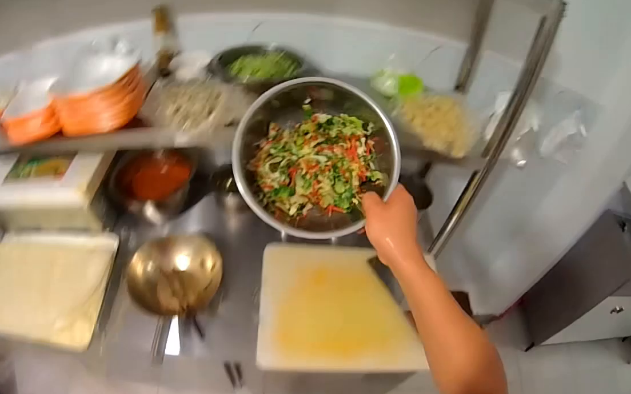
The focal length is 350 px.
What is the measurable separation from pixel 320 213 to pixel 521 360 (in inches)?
82.44

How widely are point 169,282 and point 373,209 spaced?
60.4 cm

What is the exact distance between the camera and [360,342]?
0.824 m

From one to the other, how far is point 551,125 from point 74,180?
138.5 cm

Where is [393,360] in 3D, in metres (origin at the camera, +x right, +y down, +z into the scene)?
(0.209, 0.407, 0.815)

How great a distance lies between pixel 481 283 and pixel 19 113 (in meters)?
1.772

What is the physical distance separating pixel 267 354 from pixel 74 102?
0.706 meters

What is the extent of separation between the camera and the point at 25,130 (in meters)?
0.601

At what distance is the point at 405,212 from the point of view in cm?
44.9

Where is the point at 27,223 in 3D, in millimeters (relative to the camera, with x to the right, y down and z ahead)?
(-873, 36, 810)

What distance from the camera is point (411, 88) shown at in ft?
2.660

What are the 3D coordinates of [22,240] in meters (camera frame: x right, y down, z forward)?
(-0.866, 0.087, 0.772)

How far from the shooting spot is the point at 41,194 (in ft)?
2.454

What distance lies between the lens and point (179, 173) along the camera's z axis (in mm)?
879

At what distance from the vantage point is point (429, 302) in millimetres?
404

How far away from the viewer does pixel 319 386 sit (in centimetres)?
131.7

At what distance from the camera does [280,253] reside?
935mm
